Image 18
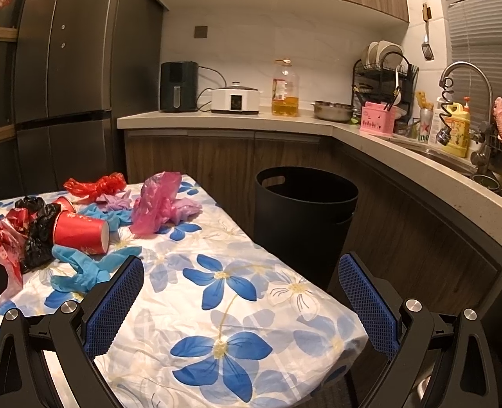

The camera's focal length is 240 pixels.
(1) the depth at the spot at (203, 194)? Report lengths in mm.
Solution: around 613 millimetres
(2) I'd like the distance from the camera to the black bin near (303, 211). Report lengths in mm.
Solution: around 401 millimetres
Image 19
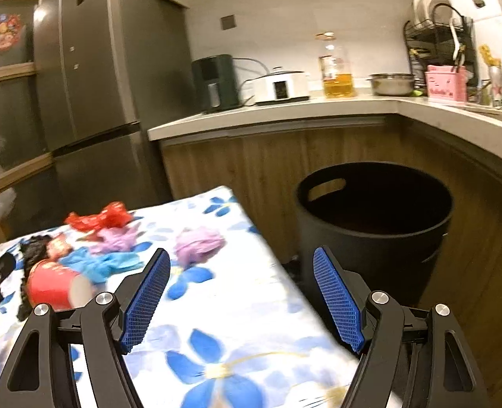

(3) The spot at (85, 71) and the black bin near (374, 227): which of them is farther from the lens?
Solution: the spot at (85, 71)
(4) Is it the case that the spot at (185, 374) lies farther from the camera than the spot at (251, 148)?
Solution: no
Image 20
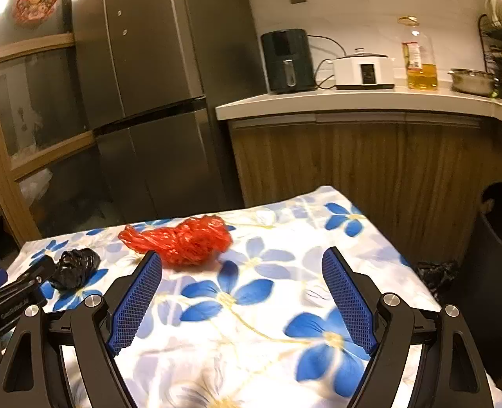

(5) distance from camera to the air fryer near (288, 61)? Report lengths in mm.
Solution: around 873 millimetres
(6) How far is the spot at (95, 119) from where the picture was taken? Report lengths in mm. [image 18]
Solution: around 815 millimetres
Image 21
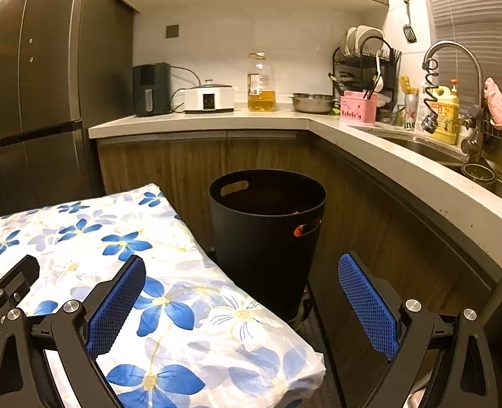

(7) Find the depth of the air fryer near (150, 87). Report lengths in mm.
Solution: around 1094 millimetres
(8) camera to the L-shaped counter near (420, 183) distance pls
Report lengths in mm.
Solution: around 310 millimetres
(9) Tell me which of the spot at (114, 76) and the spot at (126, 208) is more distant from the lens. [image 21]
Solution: the spot at (114, 76)
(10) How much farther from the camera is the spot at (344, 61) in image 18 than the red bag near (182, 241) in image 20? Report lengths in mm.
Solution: 1060 millimetres
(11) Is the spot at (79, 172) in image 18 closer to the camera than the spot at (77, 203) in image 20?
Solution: yes
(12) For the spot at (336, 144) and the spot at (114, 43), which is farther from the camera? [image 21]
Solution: the spot at (114, 43)
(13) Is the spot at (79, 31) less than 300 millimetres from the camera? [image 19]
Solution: no
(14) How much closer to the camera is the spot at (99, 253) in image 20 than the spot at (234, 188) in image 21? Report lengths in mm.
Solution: 216 millimetres
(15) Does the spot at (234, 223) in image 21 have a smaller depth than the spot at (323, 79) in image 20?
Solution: yes
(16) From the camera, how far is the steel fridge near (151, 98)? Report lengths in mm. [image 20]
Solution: around 740 millimetres
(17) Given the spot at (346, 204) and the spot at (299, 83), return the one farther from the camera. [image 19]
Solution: the spot at (299, 83)
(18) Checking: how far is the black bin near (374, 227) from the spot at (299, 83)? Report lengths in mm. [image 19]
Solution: around 823 millimetres
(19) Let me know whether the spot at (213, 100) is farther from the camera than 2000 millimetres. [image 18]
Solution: no
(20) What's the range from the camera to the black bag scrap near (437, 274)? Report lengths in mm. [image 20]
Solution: around 564 millimetres
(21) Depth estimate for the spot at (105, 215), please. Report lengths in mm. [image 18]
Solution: around 372 millimetres
